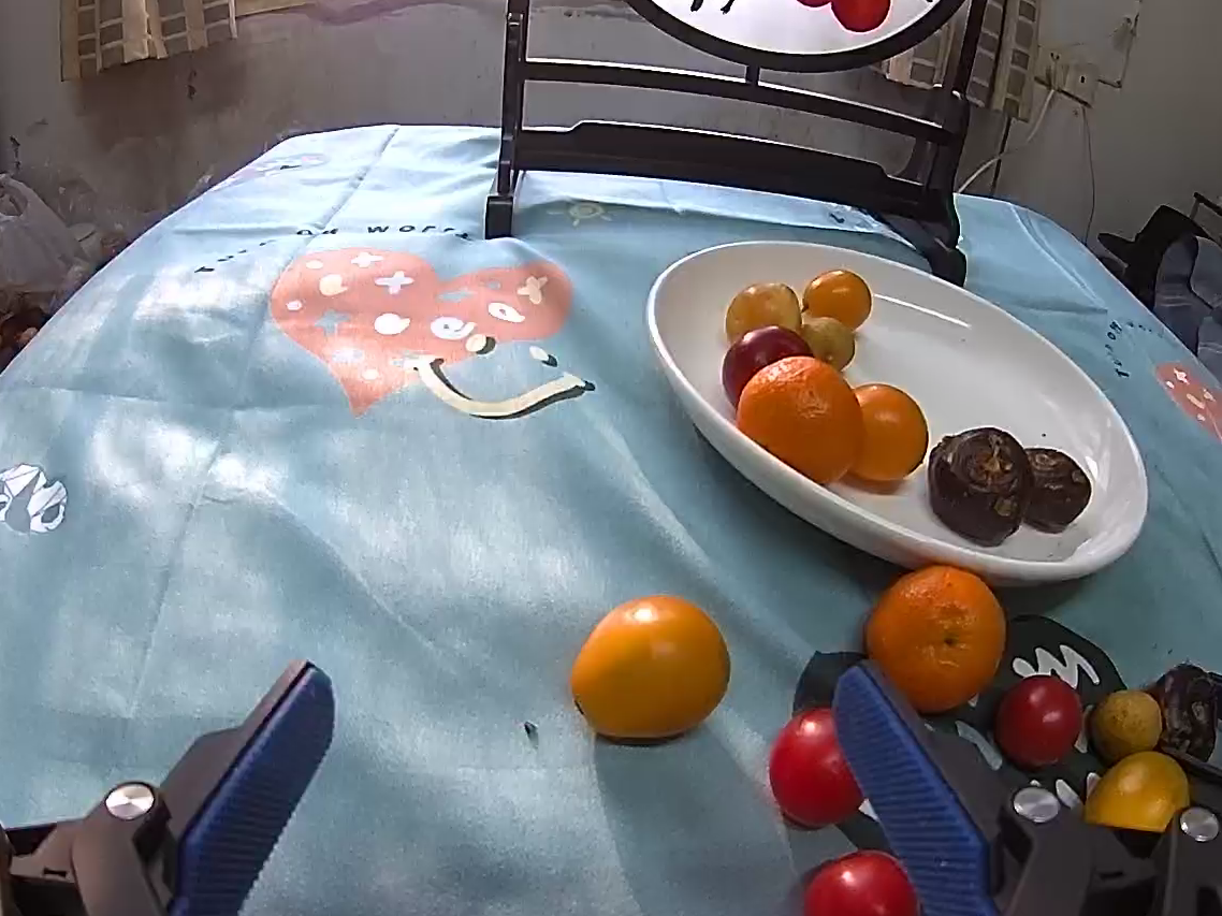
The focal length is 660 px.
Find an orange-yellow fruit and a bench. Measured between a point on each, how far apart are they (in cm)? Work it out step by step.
Orange-yellow fruit: pixel (651, 670), depth ≈ 15.9 cm
Bench: pixel (173, 488), depth ≈ 21.6 cm
Offset across the image ≈ 17.8 cm
Depth offset = 21.6 − 15.9 = 5.7 cm
Distance = √(offset across the image² + depth offset²) = √(17.8² + 5.7²) = 18.7 cm
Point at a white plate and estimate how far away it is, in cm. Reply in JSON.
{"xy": [1002, 361], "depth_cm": 33.0}
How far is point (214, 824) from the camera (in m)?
0.067
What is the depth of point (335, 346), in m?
0.284
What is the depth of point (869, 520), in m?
0.190
